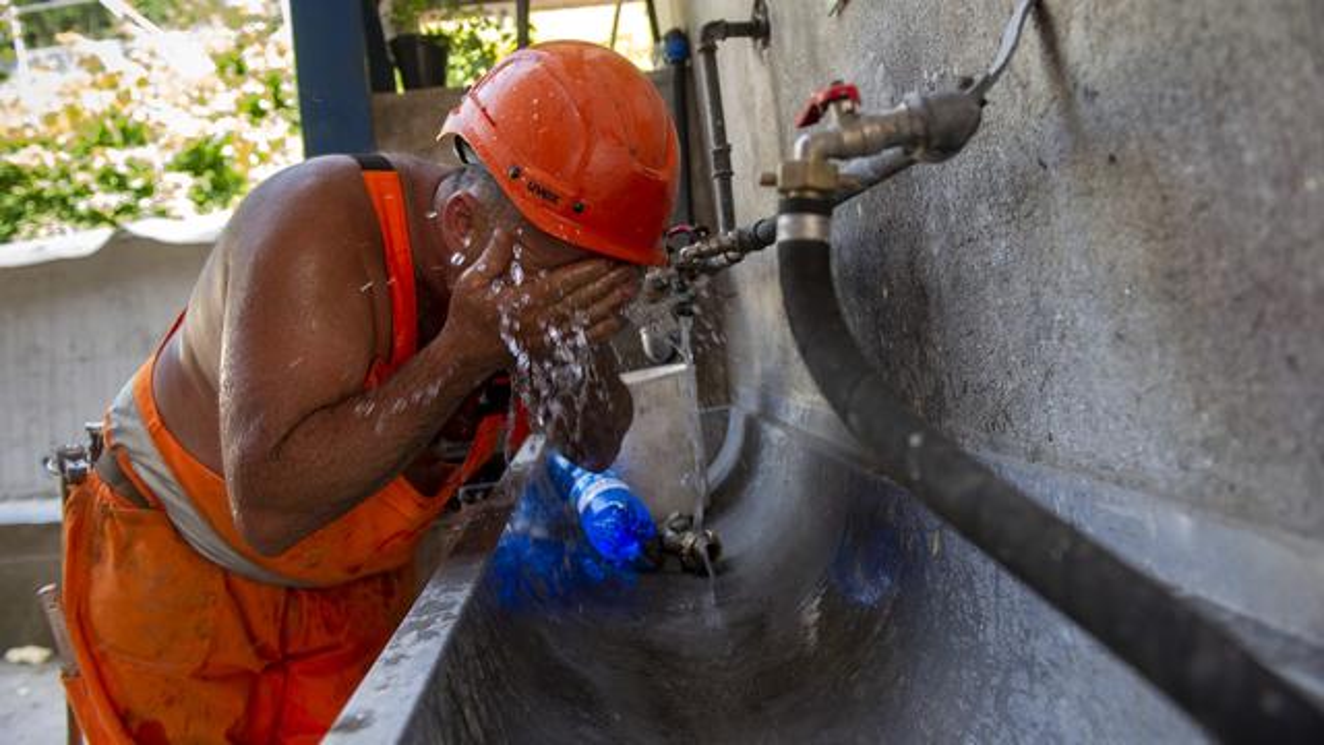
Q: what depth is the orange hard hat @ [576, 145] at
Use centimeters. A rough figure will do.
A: 112
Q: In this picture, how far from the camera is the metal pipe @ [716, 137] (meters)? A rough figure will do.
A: 2.00
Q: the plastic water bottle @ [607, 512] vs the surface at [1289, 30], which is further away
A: plastic water bottle @ [607, 512]
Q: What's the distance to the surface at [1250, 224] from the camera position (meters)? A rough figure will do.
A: 0.69
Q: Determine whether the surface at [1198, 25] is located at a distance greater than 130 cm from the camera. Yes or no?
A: No
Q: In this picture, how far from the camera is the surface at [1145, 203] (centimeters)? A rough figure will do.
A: 76
